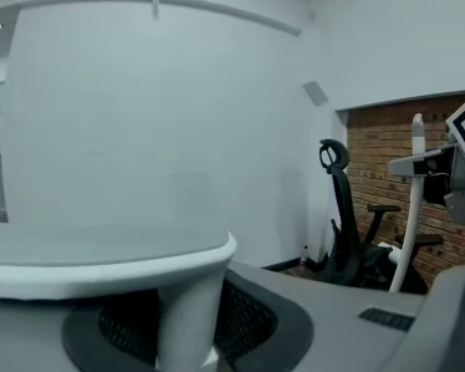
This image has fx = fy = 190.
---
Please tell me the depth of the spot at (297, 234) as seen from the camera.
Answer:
Estimated at 1720 mm.
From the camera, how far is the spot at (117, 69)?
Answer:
About 864 mm.
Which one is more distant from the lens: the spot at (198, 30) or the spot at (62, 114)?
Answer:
It would be the spot at (198, 30).
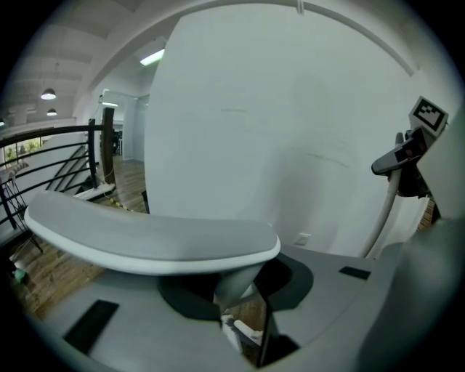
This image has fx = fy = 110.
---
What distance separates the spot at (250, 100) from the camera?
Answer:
Close to 481 mm.
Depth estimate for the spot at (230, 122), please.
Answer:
I'd say 542 mm.
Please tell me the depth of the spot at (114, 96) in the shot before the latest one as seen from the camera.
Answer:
It's roughly 893 mm from the lens.
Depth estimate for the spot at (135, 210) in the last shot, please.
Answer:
Roughly 1063 mm from the viewpoint.
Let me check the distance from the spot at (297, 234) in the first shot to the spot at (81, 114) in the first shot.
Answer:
approx 1923 mm
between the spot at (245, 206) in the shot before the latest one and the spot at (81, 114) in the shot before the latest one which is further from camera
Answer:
It would be the spot at (245, 206) in the shot before the latest one.
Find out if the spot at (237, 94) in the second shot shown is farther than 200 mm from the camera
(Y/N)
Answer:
Y.
